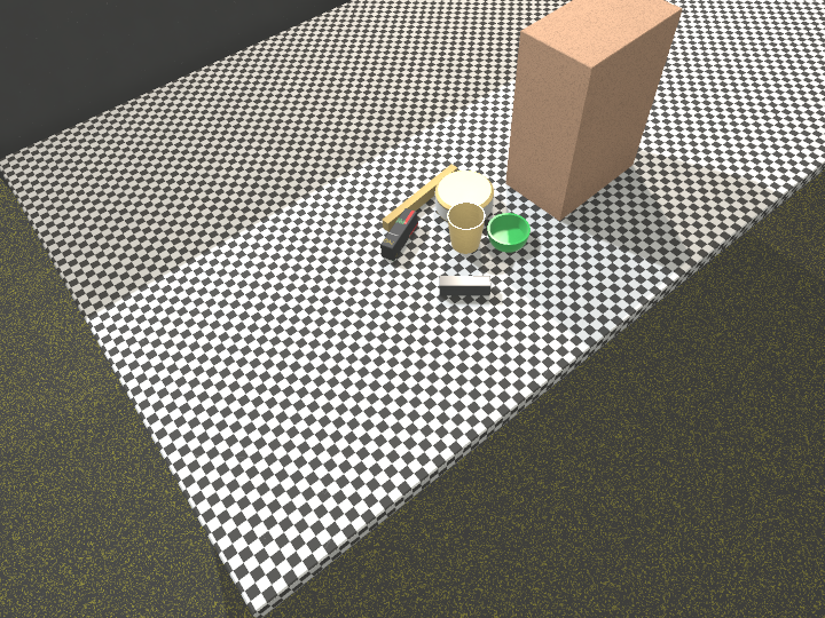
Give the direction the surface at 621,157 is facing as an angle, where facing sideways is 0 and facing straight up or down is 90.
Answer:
0 degrees
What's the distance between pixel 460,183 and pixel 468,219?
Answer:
6.3 centimetres
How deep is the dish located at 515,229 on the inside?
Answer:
1.9 centimetres
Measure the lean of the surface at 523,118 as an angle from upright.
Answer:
0 degrees
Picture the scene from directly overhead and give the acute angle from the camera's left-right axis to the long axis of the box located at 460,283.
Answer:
3 degrees
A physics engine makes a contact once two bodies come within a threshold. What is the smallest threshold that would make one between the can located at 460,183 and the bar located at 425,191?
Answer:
0.6 centimetres
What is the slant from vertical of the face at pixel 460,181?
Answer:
90 degrees
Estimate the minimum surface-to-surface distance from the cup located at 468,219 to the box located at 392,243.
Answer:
5.4 centimetres
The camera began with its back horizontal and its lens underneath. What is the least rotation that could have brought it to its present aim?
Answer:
35 degrees
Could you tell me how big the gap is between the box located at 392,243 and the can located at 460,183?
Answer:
3.4 centimetres
